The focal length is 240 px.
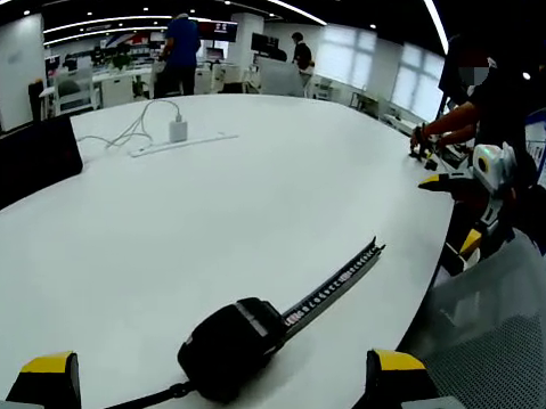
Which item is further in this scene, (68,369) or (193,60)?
(193,60)

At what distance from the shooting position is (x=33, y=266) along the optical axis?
0.621ft

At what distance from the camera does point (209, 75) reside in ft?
10.10

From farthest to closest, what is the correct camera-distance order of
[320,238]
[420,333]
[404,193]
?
[404,193] > [320,238] > [420,333]

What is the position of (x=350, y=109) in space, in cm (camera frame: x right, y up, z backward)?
(59.5, 71.4, -166.2)

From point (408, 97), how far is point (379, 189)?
4874 mm

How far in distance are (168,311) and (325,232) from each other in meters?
0.26

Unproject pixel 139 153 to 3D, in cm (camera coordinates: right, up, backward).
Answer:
(-28.8, 12.2, -47.1)

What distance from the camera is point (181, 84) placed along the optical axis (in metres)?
2.32

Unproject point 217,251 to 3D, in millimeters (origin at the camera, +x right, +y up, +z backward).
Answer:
(-69, -58, -292)

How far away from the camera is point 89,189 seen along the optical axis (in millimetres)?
336

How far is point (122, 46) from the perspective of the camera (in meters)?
3.31

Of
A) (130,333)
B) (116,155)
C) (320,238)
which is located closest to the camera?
(130,333)

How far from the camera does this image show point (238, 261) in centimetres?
28.7

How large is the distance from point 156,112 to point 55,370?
870 millimetres

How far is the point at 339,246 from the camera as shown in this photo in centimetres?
35.3

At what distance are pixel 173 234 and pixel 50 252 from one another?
18.2cm

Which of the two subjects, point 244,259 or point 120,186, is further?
point 120,186

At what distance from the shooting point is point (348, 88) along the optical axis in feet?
15.35

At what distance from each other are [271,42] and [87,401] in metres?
4.37

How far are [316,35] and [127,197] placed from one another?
6186 millimetres

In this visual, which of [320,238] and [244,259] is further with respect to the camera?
[320,238]

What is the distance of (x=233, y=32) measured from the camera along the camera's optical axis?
3.21 metres
